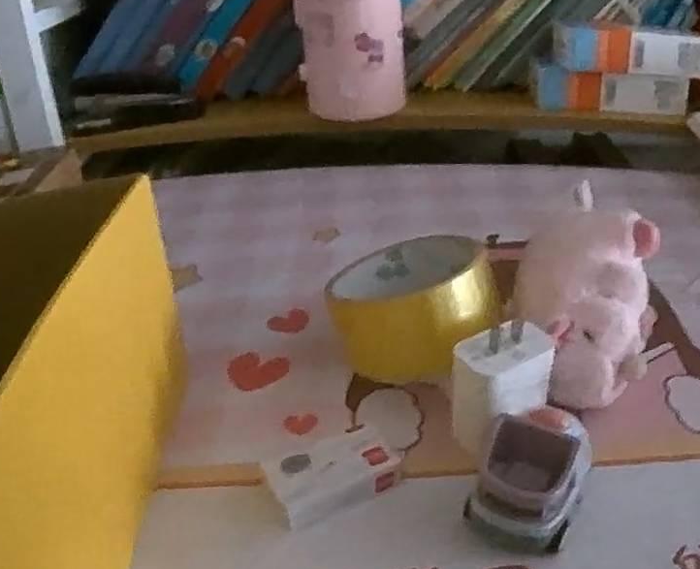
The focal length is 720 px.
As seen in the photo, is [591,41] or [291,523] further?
[591,41]

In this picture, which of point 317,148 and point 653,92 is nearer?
point 653,92

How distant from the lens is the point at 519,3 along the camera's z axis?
63.0 cm

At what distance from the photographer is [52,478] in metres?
0.215

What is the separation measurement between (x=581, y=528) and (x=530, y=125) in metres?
0.427

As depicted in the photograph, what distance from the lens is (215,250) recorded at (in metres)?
0.508

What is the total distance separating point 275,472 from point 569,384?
0.140m

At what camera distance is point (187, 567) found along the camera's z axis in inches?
10.76

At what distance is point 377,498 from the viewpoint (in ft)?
0.986

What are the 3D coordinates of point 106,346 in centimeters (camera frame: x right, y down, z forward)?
(-9.5, 2.2, 27.1)

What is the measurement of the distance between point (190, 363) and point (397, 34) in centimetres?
35.4

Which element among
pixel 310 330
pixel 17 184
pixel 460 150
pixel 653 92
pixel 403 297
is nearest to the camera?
pixel 403 297

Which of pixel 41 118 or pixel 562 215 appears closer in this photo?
pixel 562 215

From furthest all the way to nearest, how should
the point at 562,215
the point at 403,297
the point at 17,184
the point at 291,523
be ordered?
1. the point at 17,184
2. the point at 562,215
3. the point at 403,297
4. the point at 291,523

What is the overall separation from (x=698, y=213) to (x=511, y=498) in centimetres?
37.9

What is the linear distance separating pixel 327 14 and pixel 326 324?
29.1 cm

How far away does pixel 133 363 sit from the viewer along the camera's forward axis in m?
0.299

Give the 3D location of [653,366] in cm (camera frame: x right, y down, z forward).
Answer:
(16.6, 4.0, 37.0)

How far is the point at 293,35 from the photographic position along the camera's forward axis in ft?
2.145

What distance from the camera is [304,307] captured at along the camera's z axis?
0.435 m

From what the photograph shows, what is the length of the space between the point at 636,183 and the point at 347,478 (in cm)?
41.4

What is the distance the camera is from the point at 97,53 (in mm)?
668

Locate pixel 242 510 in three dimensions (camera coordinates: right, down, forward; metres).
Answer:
(-0.047, 0.096, 0.299)
